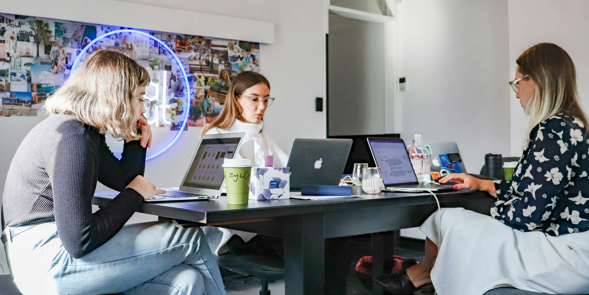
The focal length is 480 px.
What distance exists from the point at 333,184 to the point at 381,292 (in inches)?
43.6

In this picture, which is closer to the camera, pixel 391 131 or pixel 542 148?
pixel 542 148

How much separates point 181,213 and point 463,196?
1173 mm

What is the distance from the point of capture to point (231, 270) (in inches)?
94.9

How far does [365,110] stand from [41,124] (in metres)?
4.25

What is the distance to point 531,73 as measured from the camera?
1888 millimetres

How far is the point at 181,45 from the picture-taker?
360 centimetres

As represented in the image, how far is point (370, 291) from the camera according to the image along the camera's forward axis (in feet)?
9.50

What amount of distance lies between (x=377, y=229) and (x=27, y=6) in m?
2.64

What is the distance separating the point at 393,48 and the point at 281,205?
4004mm

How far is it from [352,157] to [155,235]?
3458 millimetres

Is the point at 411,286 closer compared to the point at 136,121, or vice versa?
the point at 136,121

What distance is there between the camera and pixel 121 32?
3344mm

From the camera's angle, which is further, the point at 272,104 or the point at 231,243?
the point at 272,104

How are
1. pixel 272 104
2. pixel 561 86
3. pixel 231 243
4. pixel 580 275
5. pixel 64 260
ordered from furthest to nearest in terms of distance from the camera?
pixel 272 104
pixel 231 243
pixel 561 86
pixel 580 275
pixel 64 260

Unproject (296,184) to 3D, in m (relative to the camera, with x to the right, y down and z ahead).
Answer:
(0.01, 0.15, 1.93)

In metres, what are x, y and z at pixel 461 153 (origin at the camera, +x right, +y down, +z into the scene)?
(1.49, 0.06, 4.31)

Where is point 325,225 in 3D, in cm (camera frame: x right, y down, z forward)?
(9, 23, 146)

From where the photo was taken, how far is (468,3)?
13.8ft

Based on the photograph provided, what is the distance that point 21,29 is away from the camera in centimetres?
304

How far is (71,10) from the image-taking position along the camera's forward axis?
316cm

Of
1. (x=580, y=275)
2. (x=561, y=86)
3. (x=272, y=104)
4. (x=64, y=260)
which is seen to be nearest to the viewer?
(x=64, y=260)

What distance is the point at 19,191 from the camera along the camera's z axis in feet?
4.34
